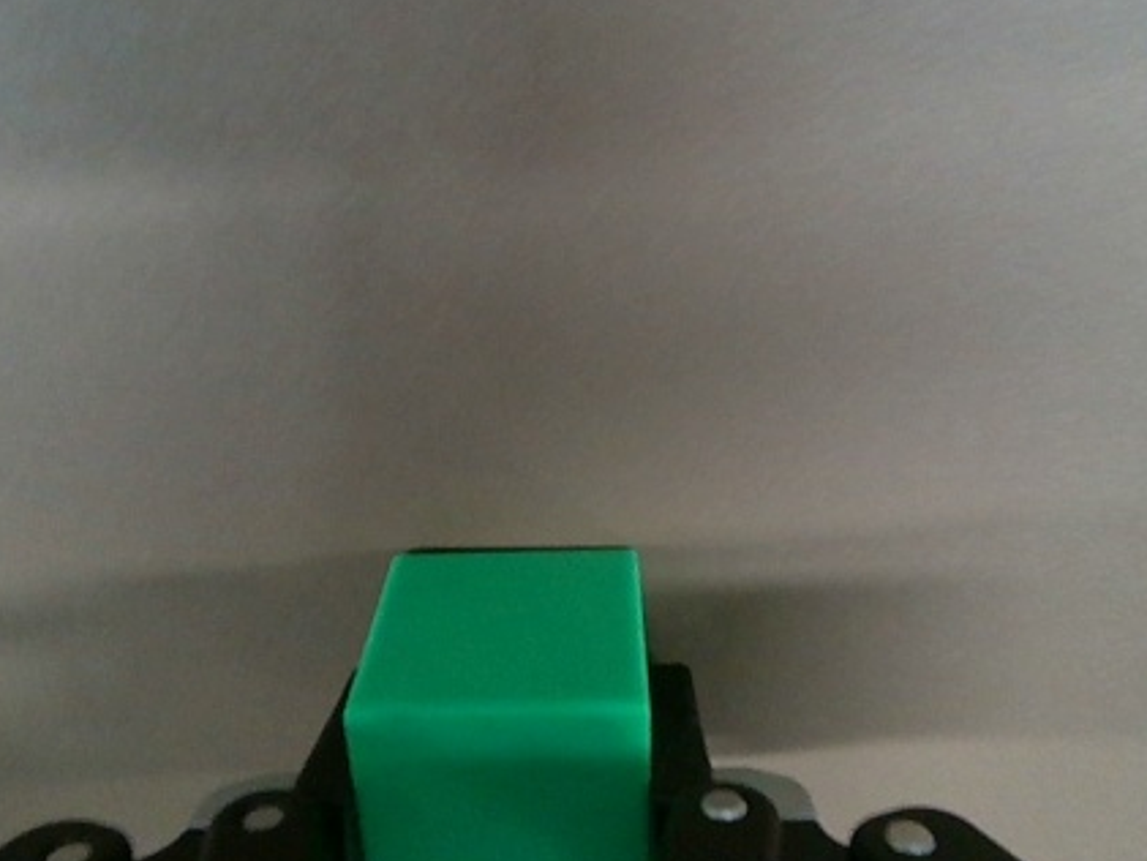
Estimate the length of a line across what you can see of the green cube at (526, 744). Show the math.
Real size: about 3.3 cm
Endpoints: (347, 747), (649, 742)
Apparent size = sqrt((649 - 347)^2 + (747 - 742)^2) = 302 px
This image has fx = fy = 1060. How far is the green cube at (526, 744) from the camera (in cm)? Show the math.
Depth = focal length * real size / apparent size = 1060 * 3.3 / 302 = 11.6 cm
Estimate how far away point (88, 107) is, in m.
0.126
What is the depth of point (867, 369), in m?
0.135
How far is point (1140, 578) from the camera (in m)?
0.146
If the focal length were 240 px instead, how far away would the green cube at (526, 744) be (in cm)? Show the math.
Depth = focal length * real size / apparent size = 240 * 3.3 / 302 = 2.6 cm
